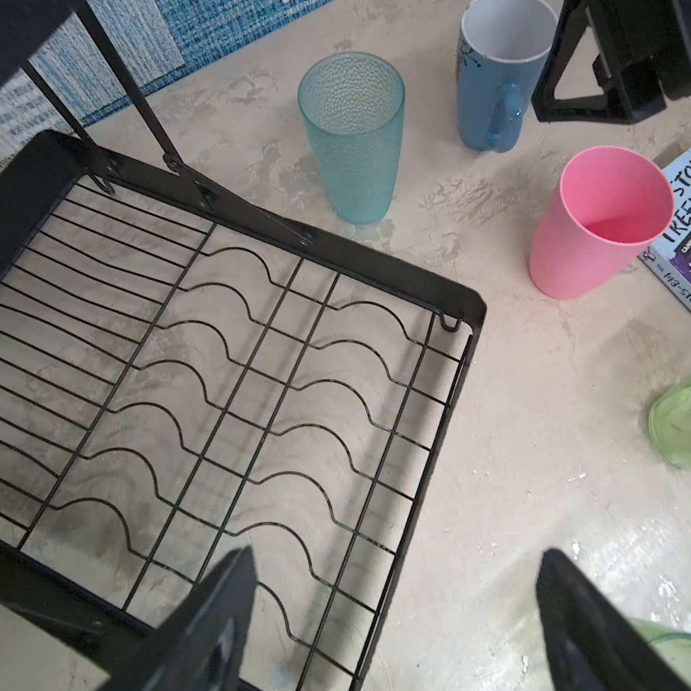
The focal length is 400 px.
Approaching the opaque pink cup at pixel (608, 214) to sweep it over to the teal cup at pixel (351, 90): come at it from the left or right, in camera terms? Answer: right
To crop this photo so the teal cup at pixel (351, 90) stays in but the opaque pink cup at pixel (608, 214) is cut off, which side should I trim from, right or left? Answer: right
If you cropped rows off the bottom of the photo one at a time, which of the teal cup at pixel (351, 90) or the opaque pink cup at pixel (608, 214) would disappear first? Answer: the opaque pink cup
